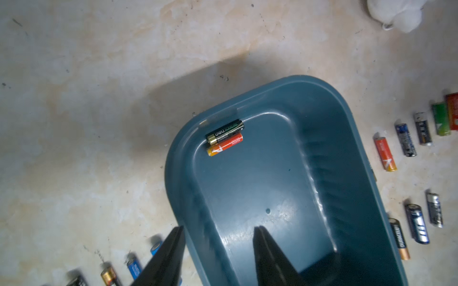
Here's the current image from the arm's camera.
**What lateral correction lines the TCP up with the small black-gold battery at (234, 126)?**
right by 0.5 in

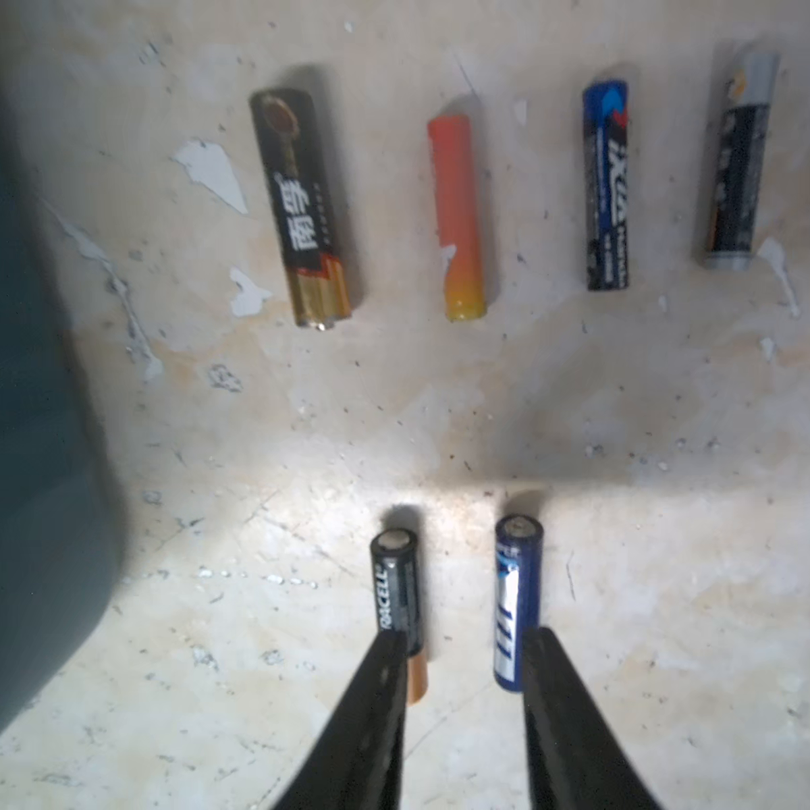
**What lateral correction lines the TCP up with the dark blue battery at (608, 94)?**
right by 1.2 in

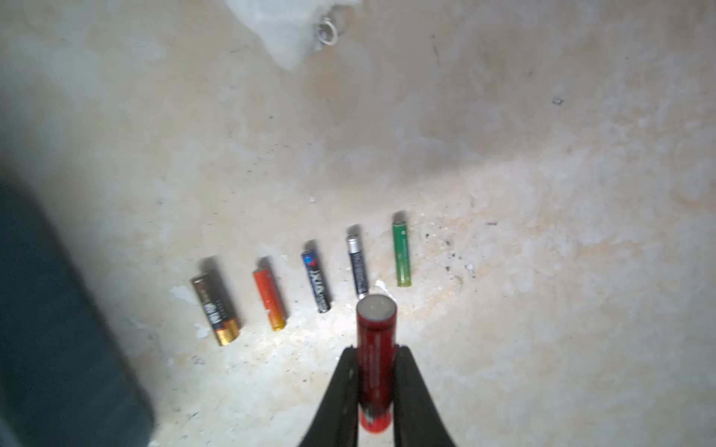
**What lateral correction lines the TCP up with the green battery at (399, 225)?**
right by 0.7 in

